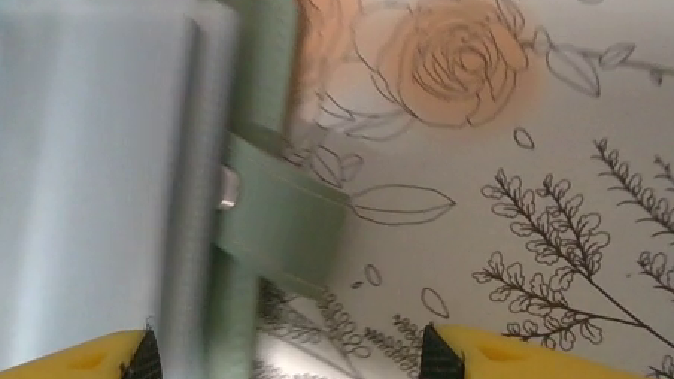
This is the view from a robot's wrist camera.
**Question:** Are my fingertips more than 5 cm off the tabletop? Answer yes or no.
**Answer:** No.

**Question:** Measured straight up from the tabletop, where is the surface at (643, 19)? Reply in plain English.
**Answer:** The surface at (643, 19) is 0.0 cm above the tabletop.

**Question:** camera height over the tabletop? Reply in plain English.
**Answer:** The lens's height over the tabletop is 12.1 cm.

